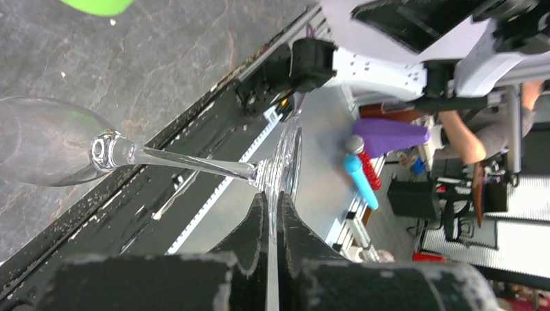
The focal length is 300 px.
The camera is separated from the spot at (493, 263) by 345.3 centimetres.
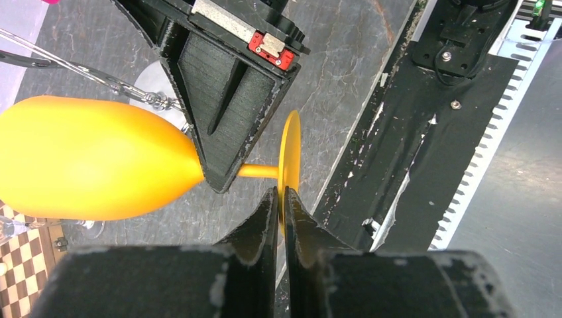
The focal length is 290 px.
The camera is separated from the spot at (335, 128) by 36.3 centimetres.
